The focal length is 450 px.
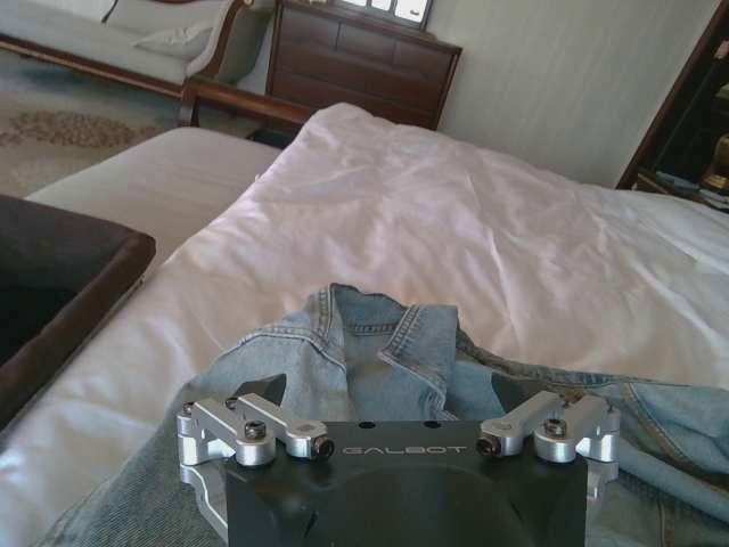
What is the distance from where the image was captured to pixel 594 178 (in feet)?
11.57

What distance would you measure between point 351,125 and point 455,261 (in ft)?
2.40

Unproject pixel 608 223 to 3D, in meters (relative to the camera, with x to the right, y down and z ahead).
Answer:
(0.656, -0.150, 1.203)

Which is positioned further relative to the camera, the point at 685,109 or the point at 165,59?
the point at 685,109

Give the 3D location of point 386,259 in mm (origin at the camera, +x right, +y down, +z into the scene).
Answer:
(31, -30, 666)

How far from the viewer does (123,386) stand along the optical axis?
0.34 meters

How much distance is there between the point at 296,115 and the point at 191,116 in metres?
0.36

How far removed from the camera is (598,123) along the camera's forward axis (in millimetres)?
3333

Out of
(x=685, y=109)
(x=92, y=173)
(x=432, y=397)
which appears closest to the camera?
(x=432, y=397)

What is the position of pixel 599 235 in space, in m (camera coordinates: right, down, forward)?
(0.578, -0.109, 1.101)

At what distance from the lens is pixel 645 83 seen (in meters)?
3.18

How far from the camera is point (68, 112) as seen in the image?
2551 mm

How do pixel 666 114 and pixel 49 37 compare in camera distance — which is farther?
pixel 666 114

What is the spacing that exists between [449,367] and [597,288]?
0.50 meters

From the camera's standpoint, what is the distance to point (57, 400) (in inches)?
12.31

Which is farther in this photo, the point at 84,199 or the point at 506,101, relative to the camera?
the point at 506,101

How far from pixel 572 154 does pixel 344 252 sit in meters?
3.38

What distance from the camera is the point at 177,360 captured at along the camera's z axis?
1.225 feet

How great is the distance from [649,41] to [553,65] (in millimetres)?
640

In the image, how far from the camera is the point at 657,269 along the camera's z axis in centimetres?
96.6

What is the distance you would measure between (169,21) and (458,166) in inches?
109.93

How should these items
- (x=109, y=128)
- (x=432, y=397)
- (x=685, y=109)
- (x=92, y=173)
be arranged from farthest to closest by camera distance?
(x=685, y=109) > (x=109, y=128) > (x=92, y=173) > (x=432, y=397)

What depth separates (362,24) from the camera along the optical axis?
8.828 ft
